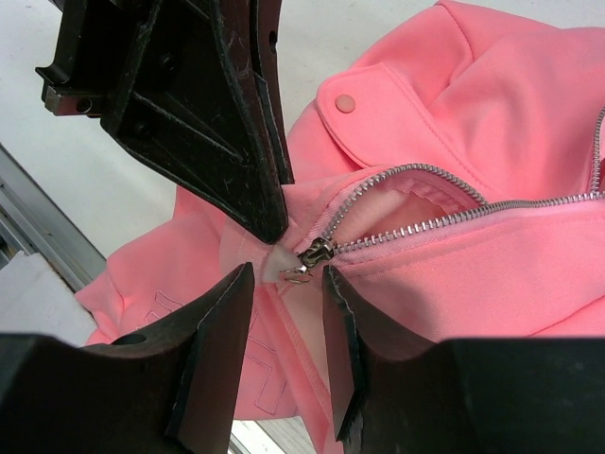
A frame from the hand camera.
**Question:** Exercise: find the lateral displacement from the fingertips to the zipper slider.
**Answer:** The off-center distance of the zipper slider from the gripper centerline is 0.013 m to the right.

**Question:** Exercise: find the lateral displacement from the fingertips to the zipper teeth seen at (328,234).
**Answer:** The off-center distance of the zipper teeth seen at (328,234) from the gripper centerline is 0.017 m to the right.

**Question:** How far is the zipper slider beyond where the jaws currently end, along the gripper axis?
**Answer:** The forward distance from the fingertips along the approach axis to the zipper slider is 0.011 m.

